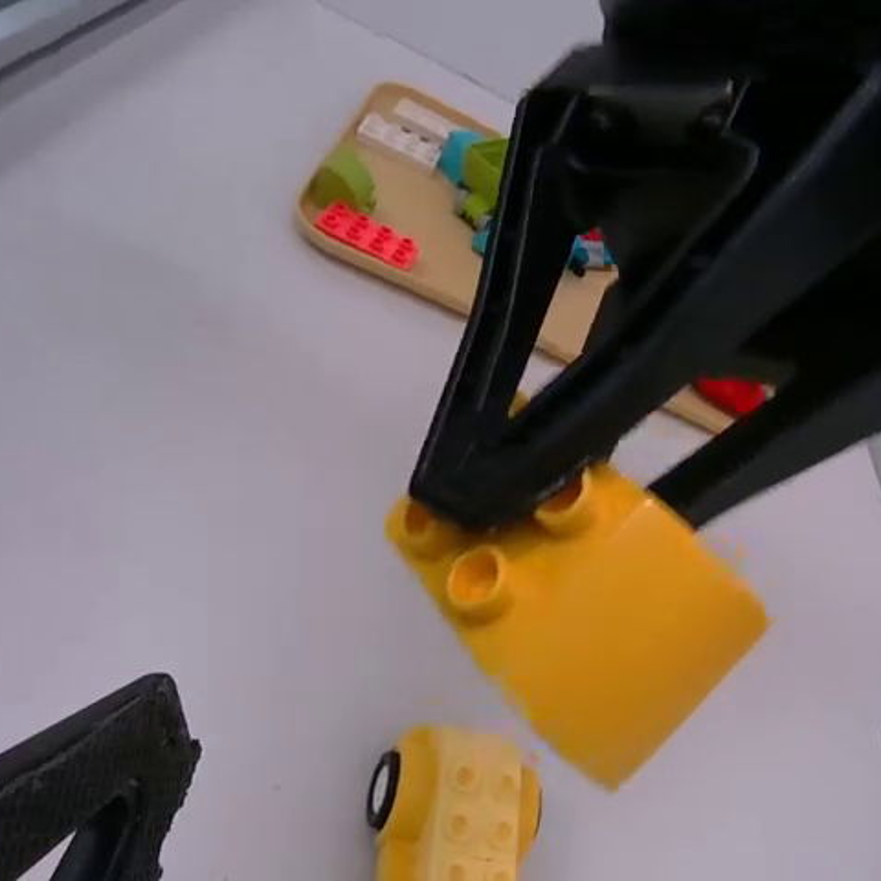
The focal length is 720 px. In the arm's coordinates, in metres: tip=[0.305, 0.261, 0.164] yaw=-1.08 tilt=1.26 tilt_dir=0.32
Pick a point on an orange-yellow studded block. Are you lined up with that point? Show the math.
Orange-yellow studded block: at (593, 606)
Going straight down, the gripper lands at: (537, 712)
Gap right in the image: about 0.001 m
Gap up in the image: about 0.008 m
Image right, in the arm's axes = (cos(yaw), sin(yaw)) = (cos(-1.08), sin(-1.08)) = (0.471, -0.882)
Image up, in the arm's axes = (-sin(yaw), cos(yaw)) = (0.882, 0.471)
Move = gap right * image right + gap up * image up = 0.001 * (0.471, -0.882) + 0.008 * (0.882, 0.471) = (0.008, 0.003) m
New position = tip + move = (0.305, 0.261) + (0.008, 0.003) = (0.313, 0.264) m
Distance to move = sqrt(0.008^2 + 0.003^2) = 0.009 m
Lined up (within 0.02 m)? 0.009 < 0.02, so yes
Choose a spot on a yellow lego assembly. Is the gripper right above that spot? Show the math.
Yellow lego assembly: at (454, 799)
Going straight down, the gripper lands at: (537, 712)
Gap right in the image: about 0.053 m, after correcting for the viewing angle (in raw pixels, the point is left of the landing spot)
Gap up in the image: about 0.043 m, after correcting for the viewing angle (in raw pixels, the point is below the landing spot)
Image right, in the arm's axes = (cos(yaw), sin(yaw)) = (cos(-1.08), sin(-1.08)) = (0.471, -0.882)
Image up, in the arm's axes = (-sin(yaw), cos(yaw)) = (0.882, 0.471)
Move = gap right * image right + gap up * image up = 0.053 * (0.471, -0.882) + 0.043 * (0.882, 0.471) = (0.063, -0.026) m
New position = tip + move = (0.305, 0.261) + (0.063, -0.026) = (0.368, 0.235) m
Distance to move = sqrt(0.063^2 + (-0.026)^2) = 0.068 m
Lined up (within 0.02 m)? 0.068 >= 0.02, so no
